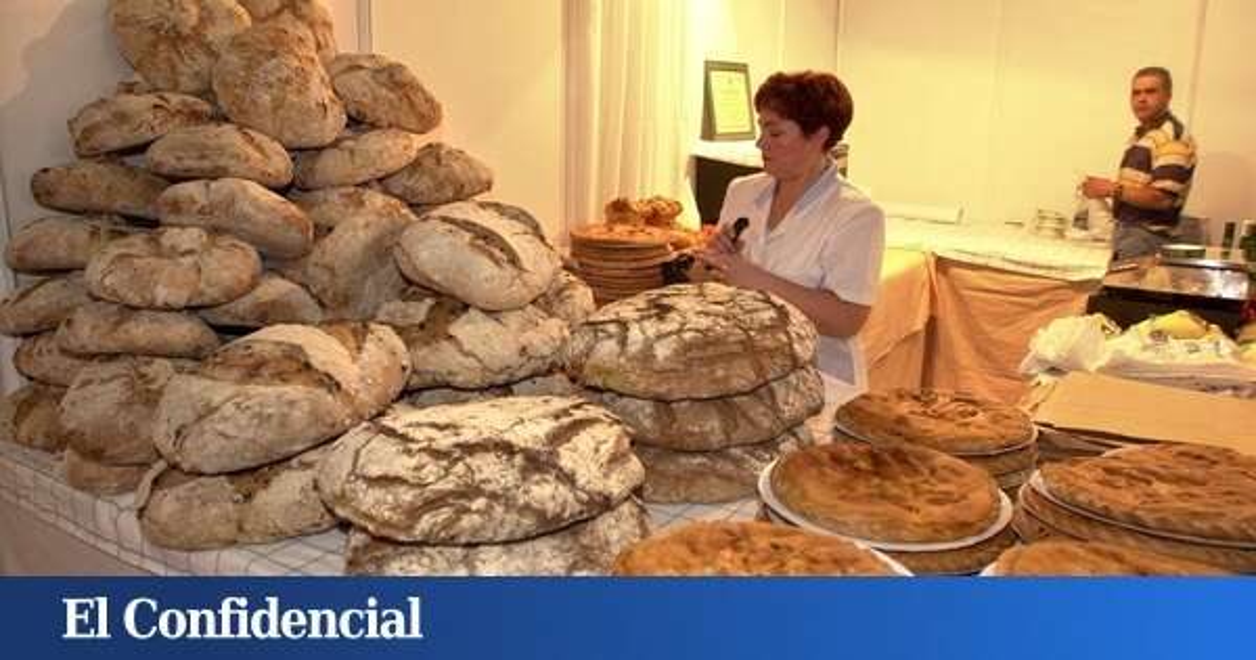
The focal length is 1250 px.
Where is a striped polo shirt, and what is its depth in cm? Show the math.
Location: (1158, 170)
Edge pixels: (1148, 227), (1169, 114)
Size in pixels = sqrt((1169 - 1148)^2 + (227 - 114)^2) = 115 px
Real size ≈ 43.9 cm
Depth = focal length * real size / size in pixels = 1250 * 43.9 / 115 = 477.2 cm
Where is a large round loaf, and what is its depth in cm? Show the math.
Location: (482, 472)
Edge pixels: (319, 485), (633, 455)
Size in pixels = sqrt((633 - 319)^2 + (485 - 455)^2) = 315 px
Real size ≈ 45.7 cm
Depth = focal length * real size / size in pixels = 1250 * 45.7 / 315 = 181.3 cm
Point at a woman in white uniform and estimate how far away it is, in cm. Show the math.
Location: (806, 223)
Edge pixels: (781, 76), (827, 415)
Size in pixels = sqrt((827 - 781)^2 + (415 - 76)^2) = 342 px
Real size ≈ 84.1 cm
Depth = focal length * real size / size in pixels = 1250 * 84.1 / 342 = 307.4 cm
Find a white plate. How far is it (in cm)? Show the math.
Location: (882, 543)
Edge pixels: (765, 503), (1001, 531)
Size in pixels = sqrt((1001 - 765)^2 + (531 - 503)^2) = 238 px
Real size ≈ 35.8 cm
Depth = focal length * real size / size in pixels = 1250 * 35.8 / 238 = 188.0 cm
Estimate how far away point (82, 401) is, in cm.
215.7
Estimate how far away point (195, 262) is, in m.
2.163
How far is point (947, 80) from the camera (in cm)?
585.7
